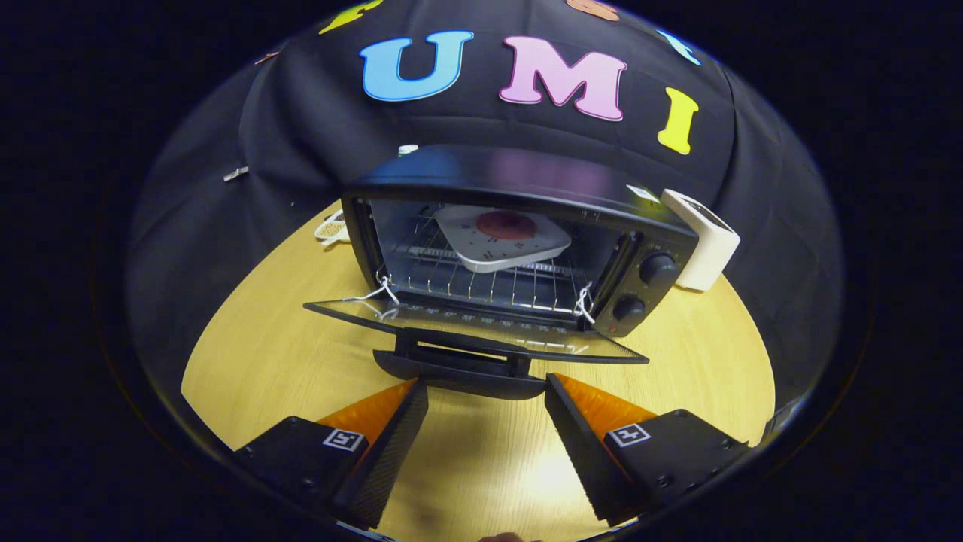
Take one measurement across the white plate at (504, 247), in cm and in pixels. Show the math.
Physical span: about 16.8 cm
Opposite edges: (445, 236), (566, 248)
Apparent span = sqrt((566 - 445)^2 + (248 - 236)^2) = 122 px
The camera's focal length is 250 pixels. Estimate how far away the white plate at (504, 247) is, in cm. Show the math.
Depth = focal length * physical span / apparent span = 250 * 16.8 / 122 = 34.4 cm
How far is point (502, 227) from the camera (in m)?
0.36
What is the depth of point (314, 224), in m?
0.49
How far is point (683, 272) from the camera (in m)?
0.38
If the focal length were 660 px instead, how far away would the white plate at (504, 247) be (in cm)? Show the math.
Depth = focal length * physical span / apparent span = 660 * 16.8 / 122 = 90.9 cm
